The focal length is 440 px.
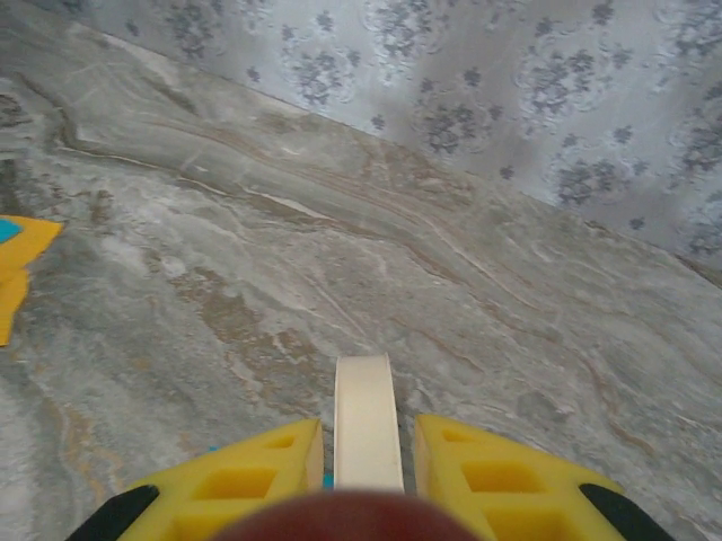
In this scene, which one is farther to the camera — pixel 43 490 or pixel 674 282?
pixel 674 282

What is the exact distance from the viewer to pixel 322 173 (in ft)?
1.133

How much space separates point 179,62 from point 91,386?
0.979ft

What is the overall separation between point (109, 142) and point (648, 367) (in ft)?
1.360

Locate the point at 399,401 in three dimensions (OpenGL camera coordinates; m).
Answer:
(0.021, -0.075, -0.252)

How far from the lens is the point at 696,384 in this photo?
0.299 m

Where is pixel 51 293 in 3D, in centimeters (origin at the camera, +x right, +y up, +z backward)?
(-17.7, -1.3, -24.8)

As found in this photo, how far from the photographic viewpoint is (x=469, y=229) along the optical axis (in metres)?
0.342

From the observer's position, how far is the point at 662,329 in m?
0.321

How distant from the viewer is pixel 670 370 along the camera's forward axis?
0.990 ft

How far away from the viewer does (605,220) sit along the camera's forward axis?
14.63 inches

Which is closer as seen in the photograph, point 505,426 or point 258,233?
point 505,426

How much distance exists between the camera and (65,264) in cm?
26.0

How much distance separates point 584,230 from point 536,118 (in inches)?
4.16

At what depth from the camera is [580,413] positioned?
27.0 centimetres

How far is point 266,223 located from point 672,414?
0.297 meters

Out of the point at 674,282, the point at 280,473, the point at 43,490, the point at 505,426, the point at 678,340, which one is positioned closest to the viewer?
the point at 280,473

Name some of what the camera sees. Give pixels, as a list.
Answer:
- narrow cream flat handle (364, 406)
